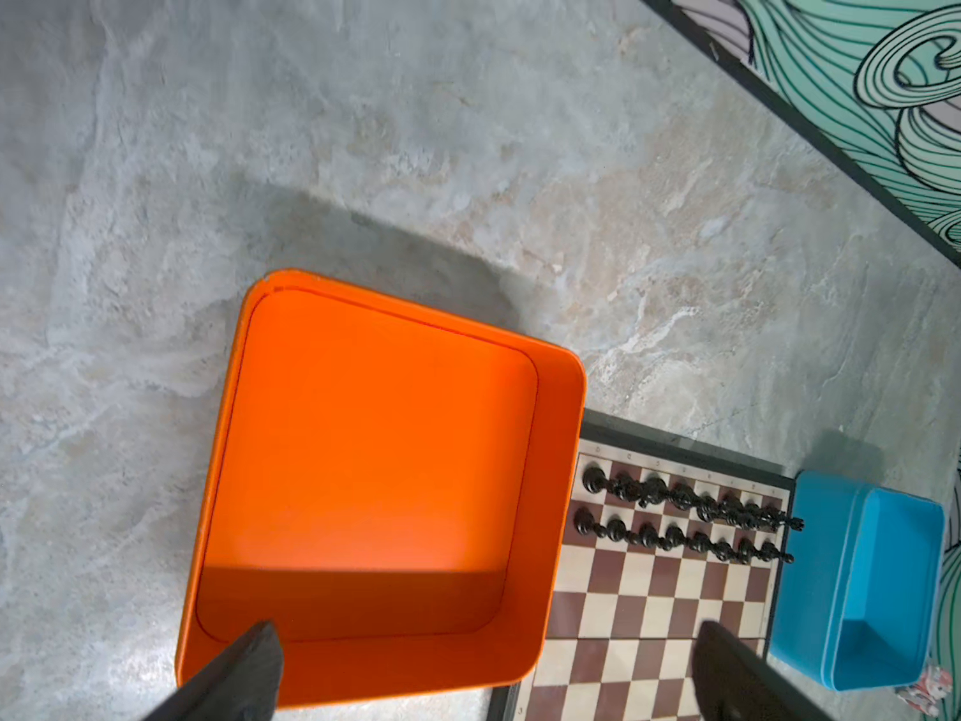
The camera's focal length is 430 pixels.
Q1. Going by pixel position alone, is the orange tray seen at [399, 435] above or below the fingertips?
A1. Above

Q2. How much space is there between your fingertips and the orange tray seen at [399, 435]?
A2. 18.2 cm

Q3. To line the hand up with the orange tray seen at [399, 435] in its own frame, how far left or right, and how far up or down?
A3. Left 5.1 cm, then down 5.3 cm

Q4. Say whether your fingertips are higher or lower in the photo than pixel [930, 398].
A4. Lower

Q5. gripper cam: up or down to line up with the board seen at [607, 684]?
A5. Down

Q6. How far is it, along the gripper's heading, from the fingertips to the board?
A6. 14.0 cm

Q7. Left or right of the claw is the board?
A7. Right

